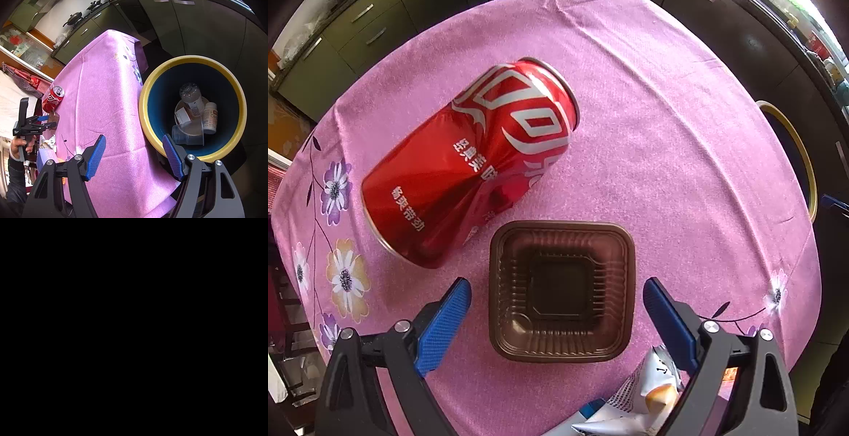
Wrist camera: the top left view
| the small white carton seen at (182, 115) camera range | 11.1 inches |
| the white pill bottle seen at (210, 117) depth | 8.6 inches |
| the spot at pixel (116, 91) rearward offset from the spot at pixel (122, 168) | 2.2 inches |
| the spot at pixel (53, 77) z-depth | 42.2 inches |
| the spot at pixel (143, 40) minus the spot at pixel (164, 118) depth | 38.1 inches |
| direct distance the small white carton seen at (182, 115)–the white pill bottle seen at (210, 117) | 3.4 inches |
